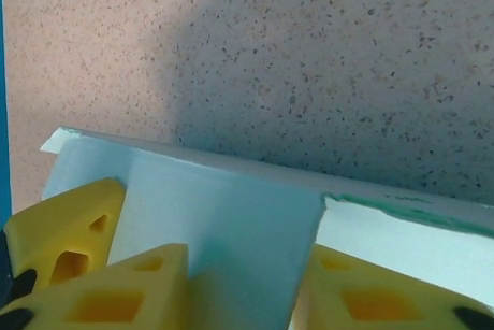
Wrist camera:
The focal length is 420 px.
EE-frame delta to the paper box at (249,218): 0 cm to the right, then 1 cm up, then 0 cm forward.
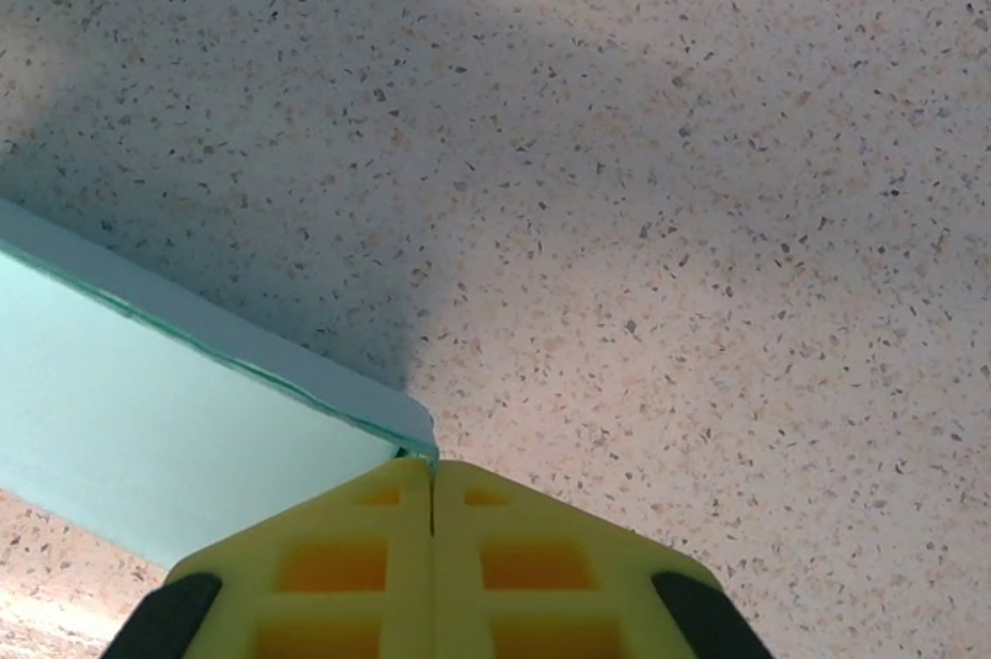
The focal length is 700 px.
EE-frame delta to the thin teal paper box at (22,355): 7 cm to the left, then 1 cm up, then 2 cm forward.
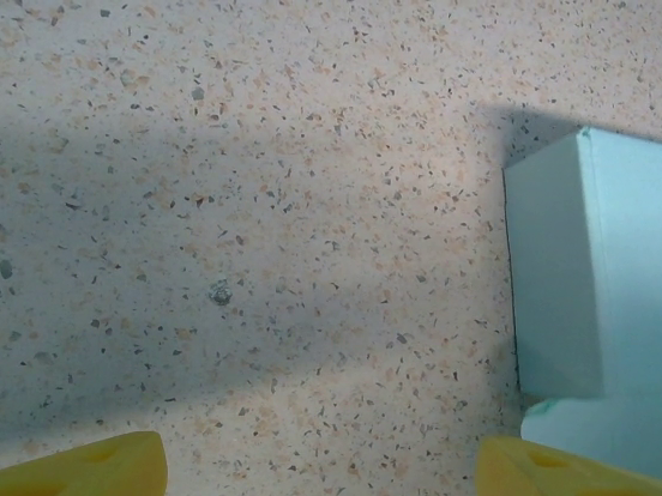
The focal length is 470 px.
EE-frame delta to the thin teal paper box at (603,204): 11 cm to the right, then 2 cm up, then 10 cm forward.
